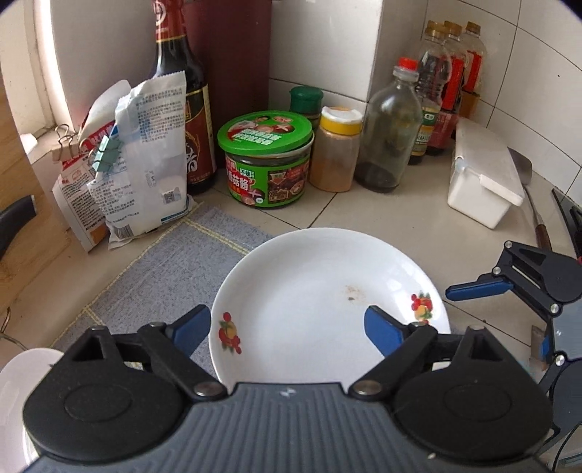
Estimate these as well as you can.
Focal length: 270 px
Estimate the camera's range to the point at (348, 315). Tell me briefly.
8.7 inches from the camera.

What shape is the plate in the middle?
Round

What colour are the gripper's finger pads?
The gripper's finger pads are light blue.

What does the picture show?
A black two-fingered gripper is in front of a white plate on a kitchen counter, with bottles, jars and packets behind it and part of another robotic device at the right.

